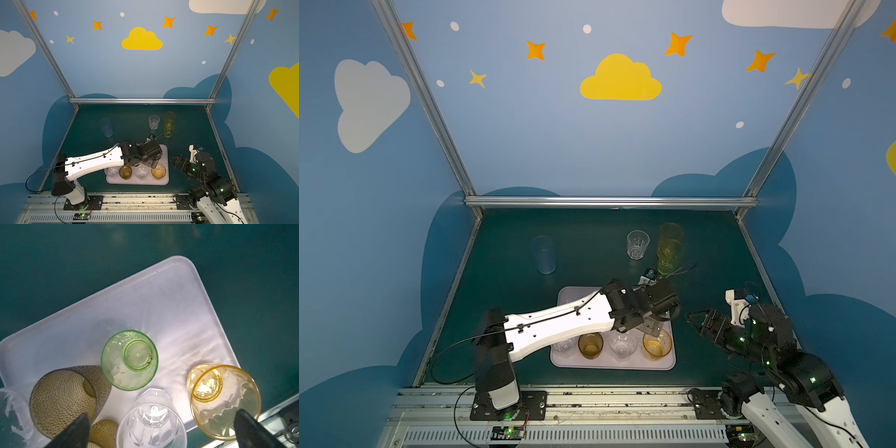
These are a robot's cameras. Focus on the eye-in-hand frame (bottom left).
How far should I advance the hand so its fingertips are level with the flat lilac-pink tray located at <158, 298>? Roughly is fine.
Close to 8 in.
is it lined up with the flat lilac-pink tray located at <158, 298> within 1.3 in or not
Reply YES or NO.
YES.
